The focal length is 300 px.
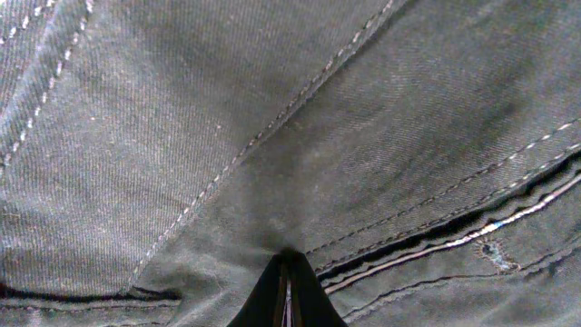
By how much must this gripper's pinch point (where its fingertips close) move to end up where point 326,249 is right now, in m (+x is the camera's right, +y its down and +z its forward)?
(0.013, -0.005, 0.003)

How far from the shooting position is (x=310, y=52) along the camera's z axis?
6.4 centimetres

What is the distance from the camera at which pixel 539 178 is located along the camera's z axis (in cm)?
9.6

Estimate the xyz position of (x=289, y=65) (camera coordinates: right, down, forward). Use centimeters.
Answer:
(0.0, -2.2, 6.4)

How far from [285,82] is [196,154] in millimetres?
27

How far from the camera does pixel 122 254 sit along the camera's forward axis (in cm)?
8.2

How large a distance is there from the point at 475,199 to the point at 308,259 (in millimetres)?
56

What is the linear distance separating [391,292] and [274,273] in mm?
55

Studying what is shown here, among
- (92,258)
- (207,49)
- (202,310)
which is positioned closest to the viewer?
(207,49)

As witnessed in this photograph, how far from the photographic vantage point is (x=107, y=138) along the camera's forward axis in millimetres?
65

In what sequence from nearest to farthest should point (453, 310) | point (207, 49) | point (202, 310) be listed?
point (207, 49)
point (202, 310)
point (453, 310)

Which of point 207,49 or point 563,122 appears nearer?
point 207,49

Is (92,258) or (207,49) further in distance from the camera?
(92,258)

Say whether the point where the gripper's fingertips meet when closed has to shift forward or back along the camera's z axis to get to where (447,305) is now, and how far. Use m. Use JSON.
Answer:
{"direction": "forward", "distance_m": 0.024}

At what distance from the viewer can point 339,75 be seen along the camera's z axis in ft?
0.225

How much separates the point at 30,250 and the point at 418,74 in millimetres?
107

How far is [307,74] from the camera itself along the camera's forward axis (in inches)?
2.61

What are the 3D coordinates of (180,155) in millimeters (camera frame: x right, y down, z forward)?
(-26, -2, 70)

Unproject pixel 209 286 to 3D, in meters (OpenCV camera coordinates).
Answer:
(-0.027, 0.040, 0.097)

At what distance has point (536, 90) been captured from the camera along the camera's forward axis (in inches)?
3.03

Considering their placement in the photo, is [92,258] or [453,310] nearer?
[92,258]

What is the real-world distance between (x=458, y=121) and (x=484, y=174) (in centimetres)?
2.3

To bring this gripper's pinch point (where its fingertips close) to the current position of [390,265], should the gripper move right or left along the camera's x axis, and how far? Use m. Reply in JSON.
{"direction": "right", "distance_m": 0.036}

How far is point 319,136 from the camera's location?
76 millimetres

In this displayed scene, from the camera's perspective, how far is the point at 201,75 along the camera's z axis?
0.062 metres

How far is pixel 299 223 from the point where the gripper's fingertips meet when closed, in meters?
0.017
